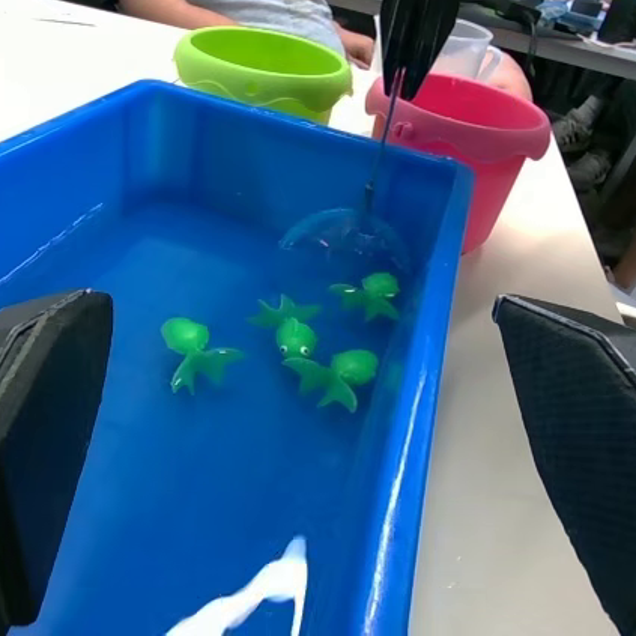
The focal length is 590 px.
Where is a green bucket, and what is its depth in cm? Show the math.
Pixel: (274, 80)
Opposite edges: (178, 45), (348, 90)
Apparent span = √((348 - 178)² + (90 - 45)²) = 176 px
Actual span ≈ 10.8 cm
Depth = focal length × actual span / apparent span = 590 × 10.8 / 176 = 36.2 cm
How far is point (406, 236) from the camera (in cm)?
32.9
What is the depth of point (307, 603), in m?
0.175
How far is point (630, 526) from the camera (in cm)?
6.4
